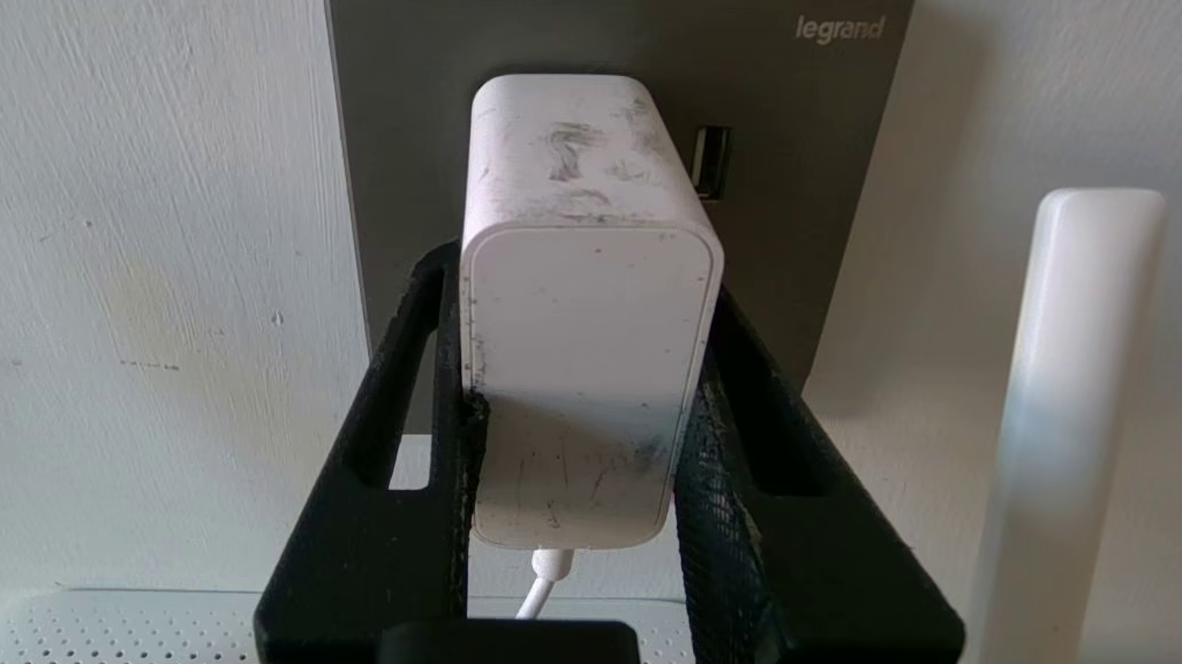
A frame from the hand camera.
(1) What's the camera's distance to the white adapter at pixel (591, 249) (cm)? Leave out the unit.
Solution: 9
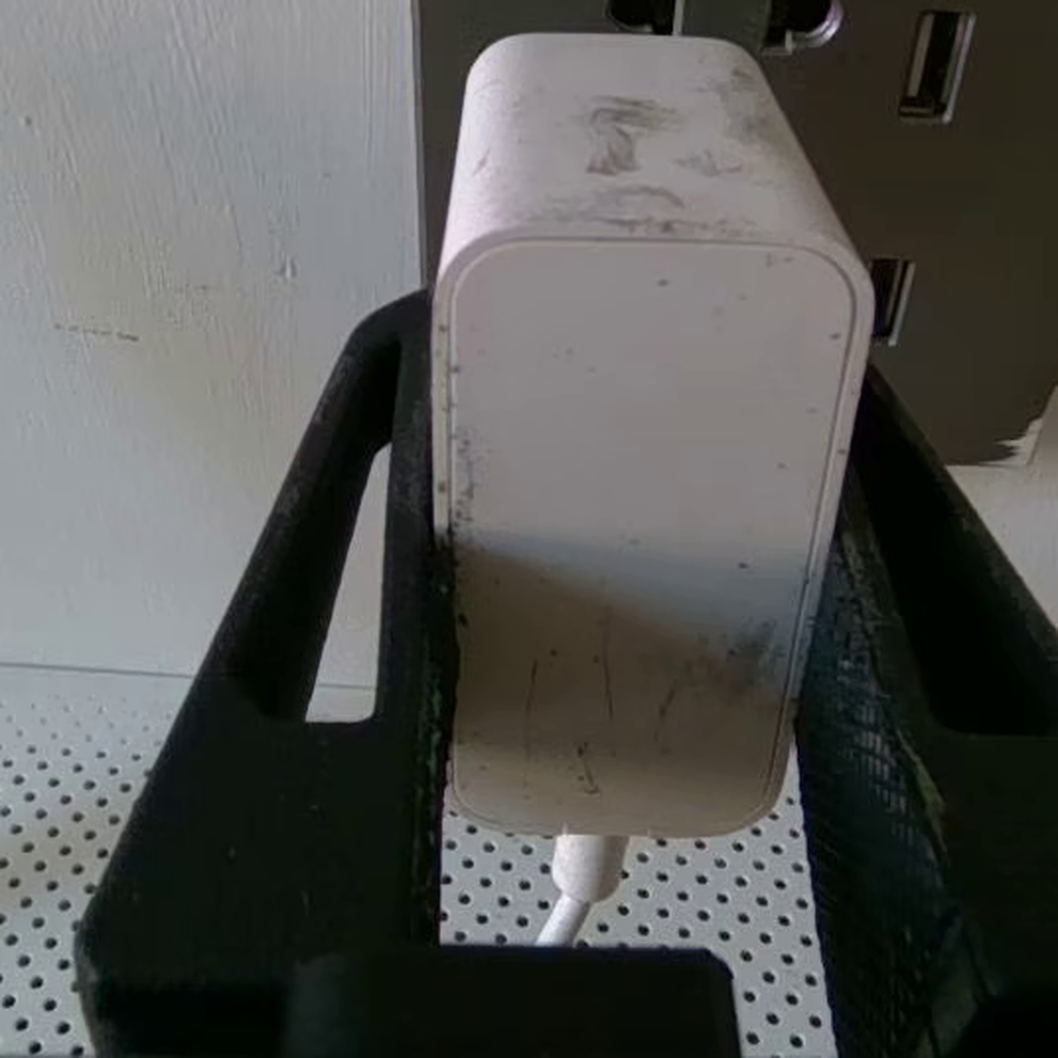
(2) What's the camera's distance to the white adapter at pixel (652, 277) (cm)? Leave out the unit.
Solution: 9
